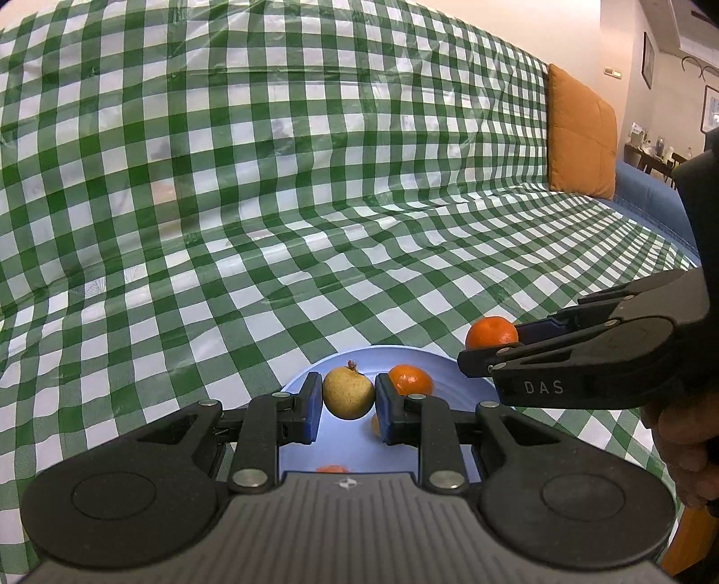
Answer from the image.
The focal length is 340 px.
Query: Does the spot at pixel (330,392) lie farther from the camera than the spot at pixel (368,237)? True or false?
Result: False
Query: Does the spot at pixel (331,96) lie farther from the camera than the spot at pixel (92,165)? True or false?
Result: True
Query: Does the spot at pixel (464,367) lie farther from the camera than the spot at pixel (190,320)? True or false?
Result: False
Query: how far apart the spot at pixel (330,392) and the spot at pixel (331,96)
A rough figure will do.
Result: About 48 centimeters
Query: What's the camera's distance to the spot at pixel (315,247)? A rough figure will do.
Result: About 44 centimeters
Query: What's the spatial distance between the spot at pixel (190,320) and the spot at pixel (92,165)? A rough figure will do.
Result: About 25 centimeters
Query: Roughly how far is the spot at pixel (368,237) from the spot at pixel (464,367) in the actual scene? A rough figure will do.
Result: About 30 centimeters
